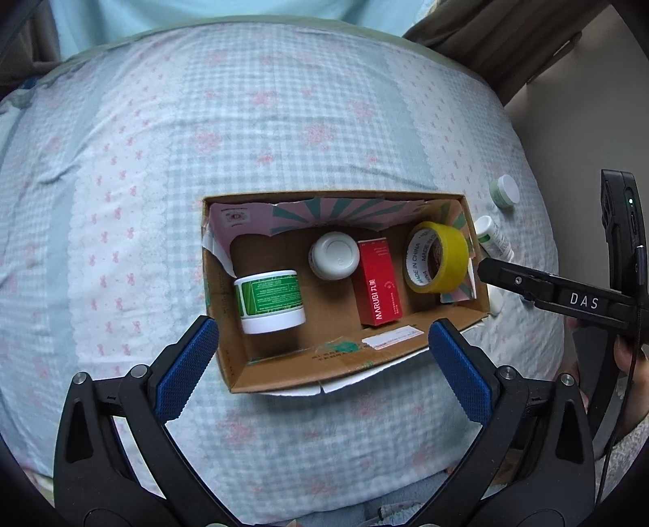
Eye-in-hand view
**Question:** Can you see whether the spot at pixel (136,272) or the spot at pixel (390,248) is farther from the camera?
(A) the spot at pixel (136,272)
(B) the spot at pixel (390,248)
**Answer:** B

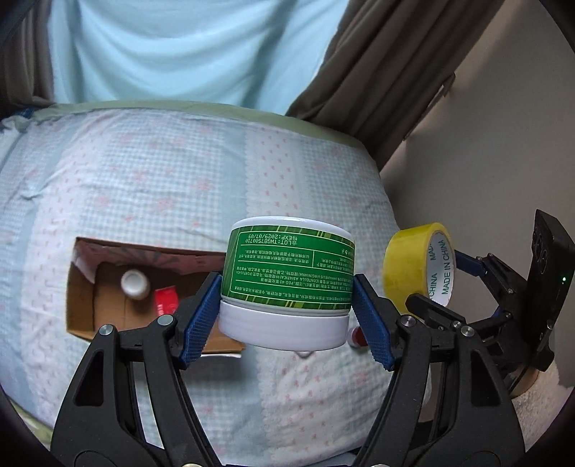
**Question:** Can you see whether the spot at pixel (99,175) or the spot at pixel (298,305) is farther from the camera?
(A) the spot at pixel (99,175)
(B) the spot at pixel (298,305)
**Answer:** A

